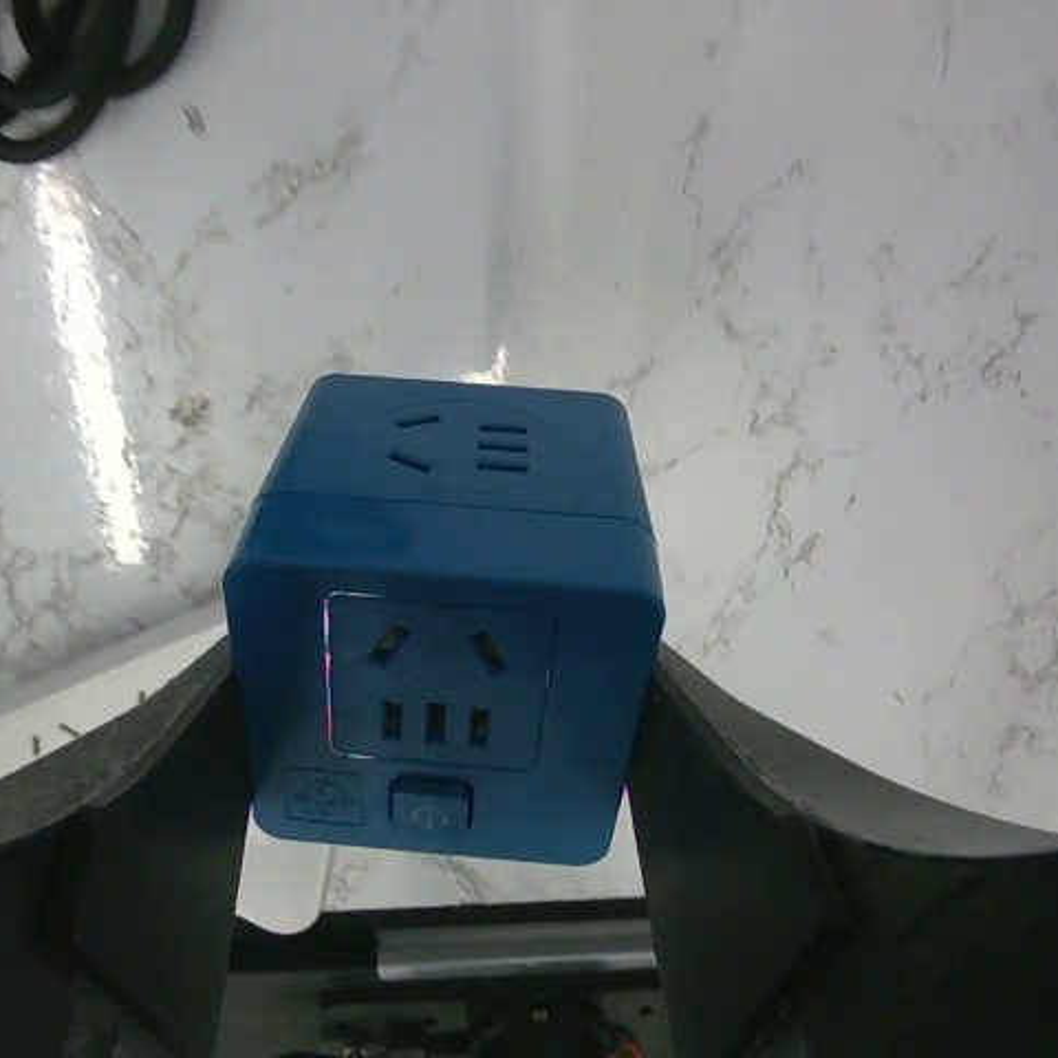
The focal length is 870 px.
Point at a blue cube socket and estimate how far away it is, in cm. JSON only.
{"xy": [444, 585], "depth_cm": 11.1}
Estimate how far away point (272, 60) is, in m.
0.230
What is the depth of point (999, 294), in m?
0.269
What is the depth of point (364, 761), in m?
0.129
